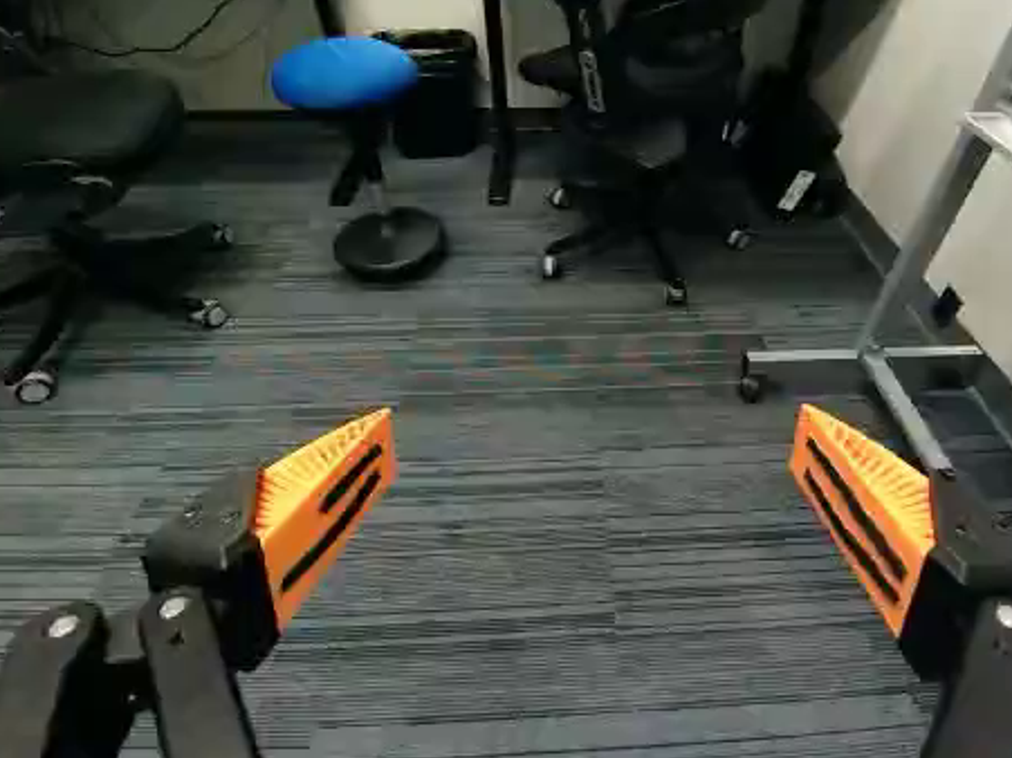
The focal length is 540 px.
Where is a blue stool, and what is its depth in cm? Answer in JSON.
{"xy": [333, 77], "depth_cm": 115.9}
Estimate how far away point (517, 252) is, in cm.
166.1
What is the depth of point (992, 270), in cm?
119.7
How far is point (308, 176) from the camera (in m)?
2.020
